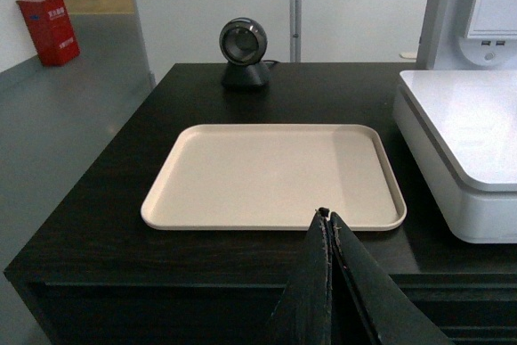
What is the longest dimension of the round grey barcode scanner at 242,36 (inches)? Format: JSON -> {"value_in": 5.3}
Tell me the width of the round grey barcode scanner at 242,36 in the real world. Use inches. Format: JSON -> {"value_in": 3.1}
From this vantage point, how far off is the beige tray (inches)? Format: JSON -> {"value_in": 18.9}
